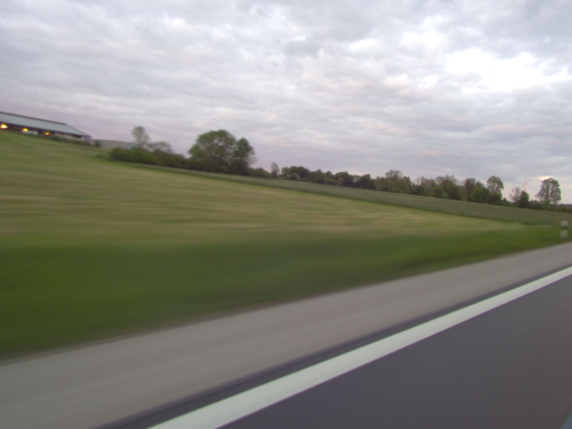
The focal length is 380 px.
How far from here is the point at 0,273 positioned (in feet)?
17.8

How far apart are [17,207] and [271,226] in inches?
383

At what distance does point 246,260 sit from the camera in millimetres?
8081

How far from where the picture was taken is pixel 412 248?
10.8 meters

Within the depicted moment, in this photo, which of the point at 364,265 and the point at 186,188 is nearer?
the point at 364,265

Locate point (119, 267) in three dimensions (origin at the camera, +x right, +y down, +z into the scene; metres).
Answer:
(-3.02, 0.93, 6.98)

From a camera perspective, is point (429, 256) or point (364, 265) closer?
point (364, 265)

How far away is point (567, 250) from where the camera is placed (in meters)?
13.7

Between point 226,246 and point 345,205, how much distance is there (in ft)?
95.1

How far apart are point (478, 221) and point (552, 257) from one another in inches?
955

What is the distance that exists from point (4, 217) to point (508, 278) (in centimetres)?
1435

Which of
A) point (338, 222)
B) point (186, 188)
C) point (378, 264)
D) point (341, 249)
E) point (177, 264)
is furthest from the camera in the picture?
point (186, 188)

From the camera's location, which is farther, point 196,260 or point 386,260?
point 386,260

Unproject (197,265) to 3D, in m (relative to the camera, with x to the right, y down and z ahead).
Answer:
(-1.82, 1.01, 7.89)

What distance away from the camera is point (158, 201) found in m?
22.0

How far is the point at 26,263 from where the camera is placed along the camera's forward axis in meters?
5.92

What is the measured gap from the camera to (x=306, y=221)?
2097 centimetres

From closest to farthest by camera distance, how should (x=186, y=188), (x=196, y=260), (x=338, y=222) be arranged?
(x=196, y=260), (x=338, y=222), (x=186, y=188)

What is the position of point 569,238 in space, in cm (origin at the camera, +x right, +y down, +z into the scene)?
(1429, 118, 1855)

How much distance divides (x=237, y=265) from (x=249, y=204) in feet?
69.1

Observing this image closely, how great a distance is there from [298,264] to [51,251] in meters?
4.61

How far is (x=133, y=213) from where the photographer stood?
634 inches

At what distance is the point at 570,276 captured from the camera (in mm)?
8322
